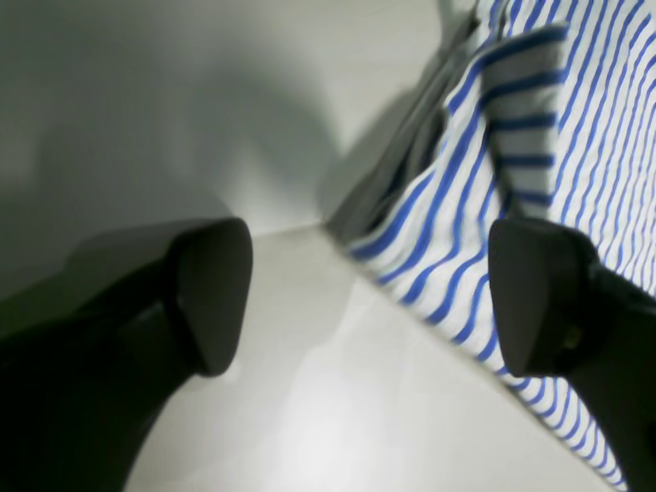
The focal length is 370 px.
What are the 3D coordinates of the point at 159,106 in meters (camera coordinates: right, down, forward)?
(-0.049, -0.041, 0.118)

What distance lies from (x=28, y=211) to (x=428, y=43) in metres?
0.166

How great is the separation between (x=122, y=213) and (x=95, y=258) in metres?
0.014

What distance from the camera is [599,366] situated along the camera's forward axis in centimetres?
6.4

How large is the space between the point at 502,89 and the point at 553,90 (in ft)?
0.082

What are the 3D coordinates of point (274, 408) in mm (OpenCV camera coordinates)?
(-17, 54, 125)

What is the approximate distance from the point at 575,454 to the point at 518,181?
0.595ft

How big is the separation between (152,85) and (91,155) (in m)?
0.027

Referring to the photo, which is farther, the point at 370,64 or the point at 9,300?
the point at 370,64

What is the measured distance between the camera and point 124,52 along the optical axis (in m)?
0.114

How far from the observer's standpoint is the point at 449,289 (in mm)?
163

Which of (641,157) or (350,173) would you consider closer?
(350,173)

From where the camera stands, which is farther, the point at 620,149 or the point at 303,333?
the point at 620,149

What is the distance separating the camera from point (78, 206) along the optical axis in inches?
4.22

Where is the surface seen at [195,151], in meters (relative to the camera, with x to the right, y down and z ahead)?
(-0.040, -0.029, 0.122)

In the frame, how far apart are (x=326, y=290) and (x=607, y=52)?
31.1cm

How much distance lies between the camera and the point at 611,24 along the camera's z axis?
0.275m

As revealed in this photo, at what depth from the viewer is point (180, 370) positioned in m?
0.080

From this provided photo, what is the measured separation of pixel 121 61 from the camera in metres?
0.114

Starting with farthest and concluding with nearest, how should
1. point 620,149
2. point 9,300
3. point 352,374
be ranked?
point 620,149, point 352,374, point 9,300

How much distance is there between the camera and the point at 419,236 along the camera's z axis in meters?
0.155

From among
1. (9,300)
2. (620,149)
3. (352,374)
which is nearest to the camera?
(9,300)

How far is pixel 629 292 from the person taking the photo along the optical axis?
61 millimetres
